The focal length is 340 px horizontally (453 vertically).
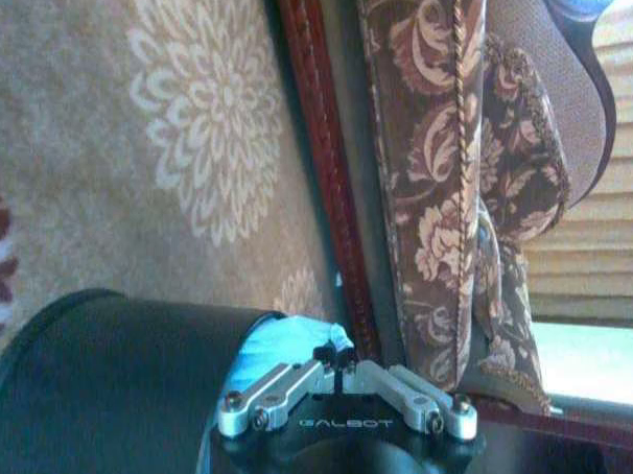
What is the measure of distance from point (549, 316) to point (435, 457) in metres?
3.532

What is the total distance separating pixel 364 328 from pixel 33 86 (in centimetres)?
102.5

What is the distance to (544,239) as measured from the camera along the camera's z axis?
2604mm

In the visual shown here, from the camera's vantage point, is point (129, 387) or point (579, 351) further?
point (579, 351)

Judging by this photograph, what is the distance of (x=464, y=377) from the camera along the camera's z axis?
3.972 feet

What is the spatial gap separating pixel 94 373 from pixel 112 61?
12.19 inches

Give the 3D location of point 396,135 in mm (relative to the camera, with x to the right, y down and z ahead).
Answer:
(166, -158, 703)

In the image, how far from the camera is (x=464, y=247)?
2.761 feet

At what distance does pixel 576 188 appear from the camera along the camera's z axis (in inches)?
65.90

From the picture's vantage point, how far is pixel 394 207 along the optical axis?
2.579ft

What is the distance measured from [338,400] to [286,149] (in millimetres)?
775

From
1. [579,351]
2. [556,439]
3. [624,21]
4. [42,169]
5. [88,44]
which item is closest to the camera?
[42,169]

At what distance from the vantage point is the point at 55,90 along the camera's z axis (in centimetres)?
38.9

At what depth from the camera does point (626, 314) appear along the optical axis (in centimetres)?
261.0

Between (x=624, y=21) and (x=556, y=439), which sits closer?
(x=556, y=439)

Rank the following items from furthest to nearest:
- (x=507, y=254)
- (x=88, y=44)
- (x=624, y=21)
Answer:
(x=624, y=21), (x=507, y=254), (x=88, y=44)

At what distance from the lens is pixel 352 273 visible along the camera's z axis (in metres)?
1.064

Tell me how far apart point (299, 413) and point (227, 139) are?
58.9cm

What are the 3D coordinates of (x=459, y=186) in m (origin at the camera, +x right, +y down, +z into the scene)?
(0.315, -0.084, 0.748)

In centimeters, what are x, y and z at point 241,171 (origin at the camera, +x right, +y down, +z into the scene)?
(-15.5, -10.2, 71.1)

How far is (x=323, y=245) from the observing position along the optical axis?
1.119 m

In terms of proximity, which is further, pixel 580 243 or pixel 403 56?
pixel 580 243

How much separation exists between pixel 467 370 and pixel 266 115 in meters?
0.968
